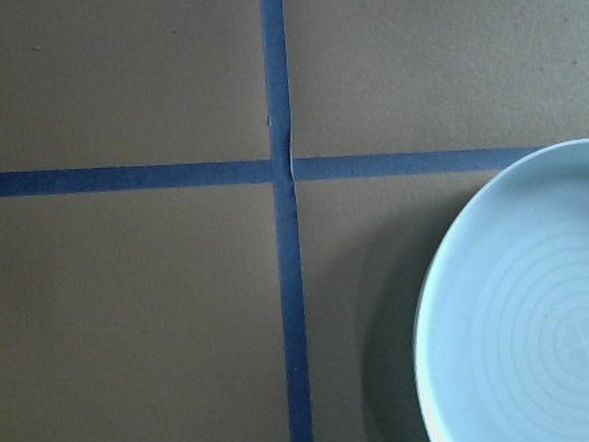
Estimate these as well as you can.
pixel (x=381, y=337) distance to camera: 28.7 cm
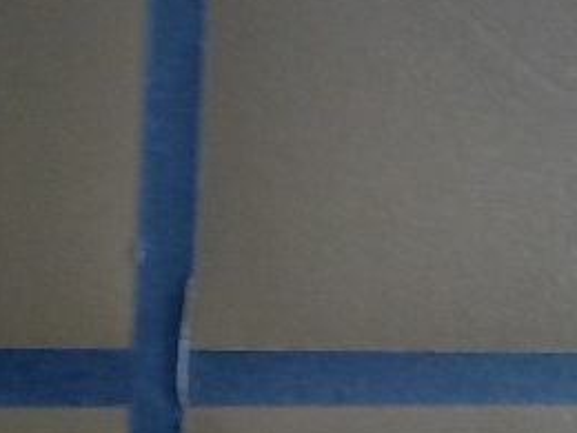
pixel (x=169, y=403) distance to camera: 18.0 cm
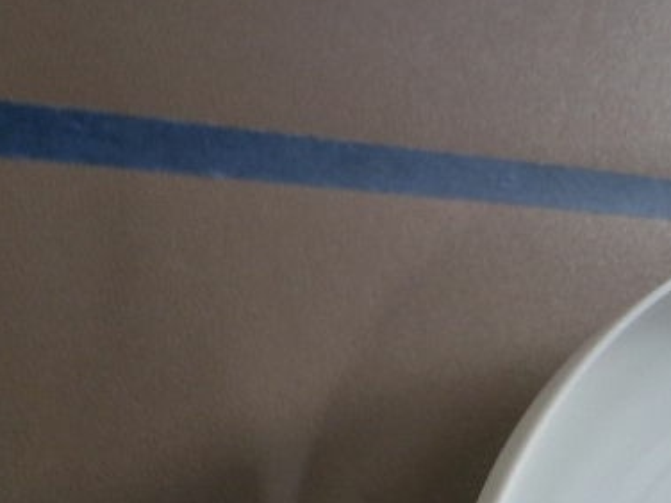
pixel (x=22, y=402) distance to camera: 14.8 cm
